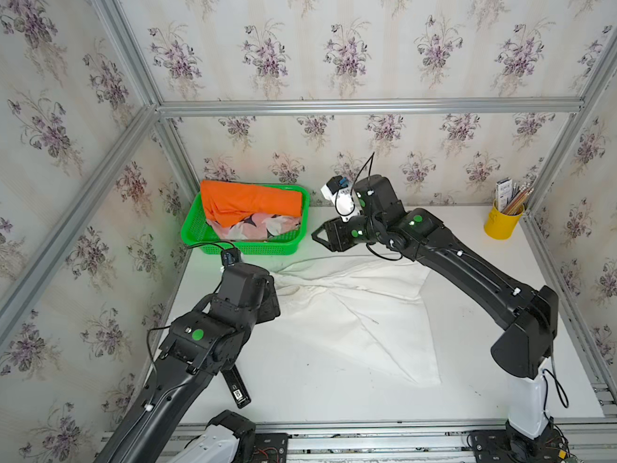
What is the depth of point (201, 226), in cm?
111.8
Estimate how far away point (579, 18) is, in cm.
82.8
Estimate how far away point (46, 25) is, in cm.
64.0
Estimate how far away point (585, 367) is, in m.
0.880
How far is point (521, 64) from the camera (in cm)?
91.9
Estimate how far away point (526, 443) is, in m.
0.651
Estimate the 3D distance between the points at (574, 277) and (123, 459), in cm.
115.9
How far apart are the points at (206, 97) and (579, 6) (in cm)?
97.4
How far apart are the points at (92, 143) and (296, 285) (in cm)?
56.3
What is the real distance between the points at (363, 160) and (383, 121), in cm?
14.6
